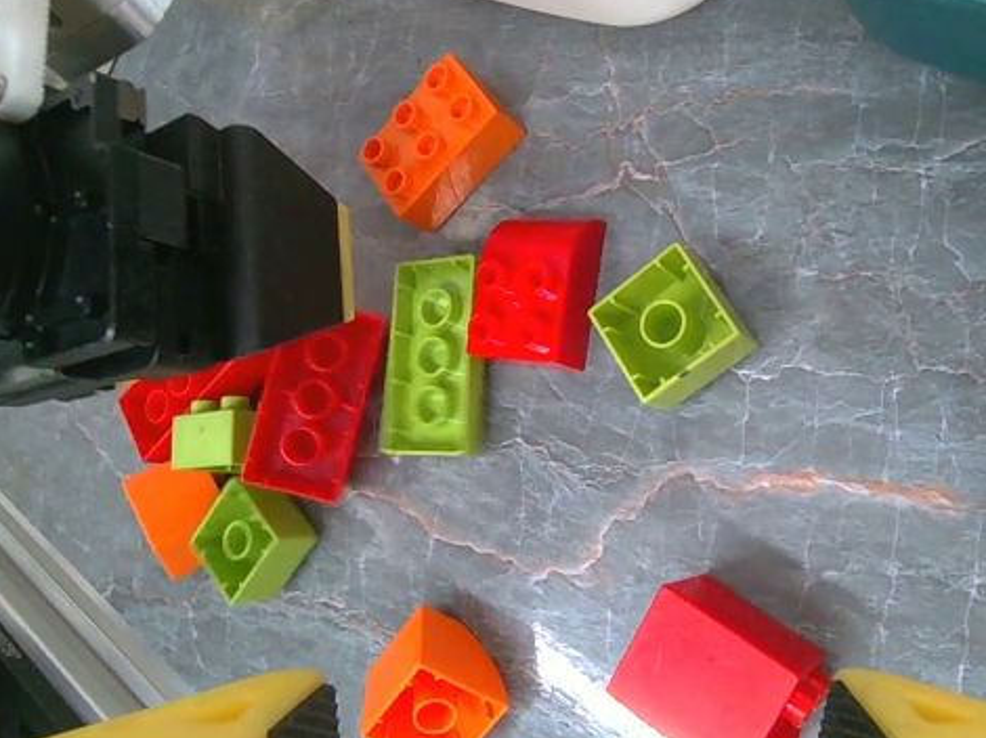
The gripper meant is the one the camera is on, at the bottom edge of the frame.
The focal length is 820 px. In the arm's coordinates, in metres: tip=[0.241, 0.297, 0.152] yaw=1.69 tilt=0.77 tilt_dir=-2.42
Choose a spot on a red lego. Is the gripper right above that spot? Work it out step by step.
Red lego: pixel (720, 674)
Spot straight below the gripper: (832, 609)
Error right in the picture ≈ -0.020 m
Error up in the picture ≈ -0.013 m
Picture right, in the arm's axes = (cos(yaw), sin(yaw)) = (cos(1.69), sin(1.69)) = (-0.119, 0.993)
Picture up, in the arm's axes = (-sin(yaw), cos(yaw)) = (-0.993, -0.119)
Move = error right × picture right + error up × picture up = -0.020 × (-0.119, 0.993) + (-0.013) × (-0.993, -0.119) = (0.015, -0.018) m
Goal = tip + move = (0.241, 0.297) + (0.015, -0.018) = (0.256, 0.279) m
Length of the move = √(0.015² + (-0.018)²) = 0.023 m
Lined up (within 0.02 m)? 0.023 ≥ 0.02, so no
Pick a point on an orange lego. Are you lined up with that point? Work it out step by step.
Orange lego: pixel (433, 686)
Spot straight below the gripper: (832, 609)
Error right in the picture ≈ -0.111 m
Error up in the picture ≈ -0.025 m
Picture right, in the arm's axes = (cos(yaw), sin(yaw)) = (cos(1.69), sin(1.69)) = (-0.119, 0.993)
Picture up, in the arm's axes = (-sin(yaw), cos(yaw)) = (-0.993, -0.119)
Move = error right × picture right + error up × picture up = -0.111 × (-0.119, 0.993) + (-0.025) × (-0.993, -0.119) = (0.038, -0.107) m
Goal = tip + move = (0.241, 0.297) + (0.038, -0.107) = (0.279, 0.190) m
Length of the move = √(0.038² + (-0.107)²) = 0.114 m
Lined up (within 0.02 m)? 0.114 ≥ 0.02, so no
